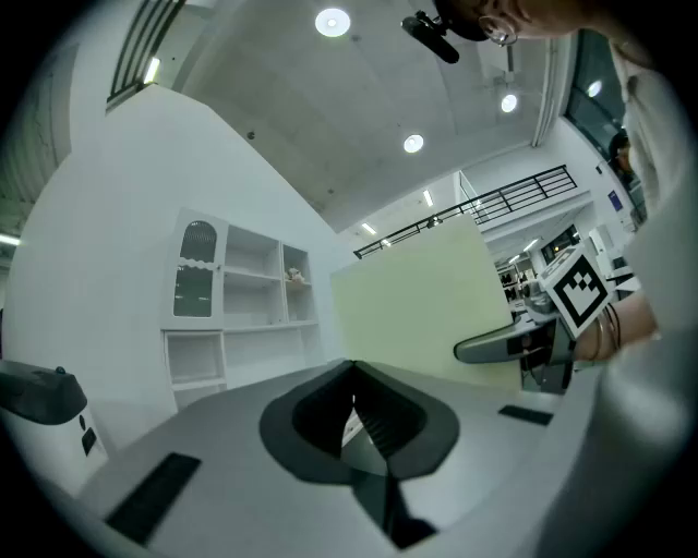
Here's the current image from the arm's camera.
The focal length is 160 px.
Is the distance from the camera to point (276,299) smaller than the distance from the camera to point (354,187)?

Yes

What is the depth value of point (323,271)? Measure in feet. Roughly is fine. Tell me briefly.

Judging by eye, point (323,271) is 6 feet from the camera.

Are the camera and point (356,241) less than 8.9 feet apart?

No

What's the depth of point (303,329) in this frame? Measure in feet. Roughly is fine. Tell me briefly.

The camera depth at point (303,329) is 4 feet.

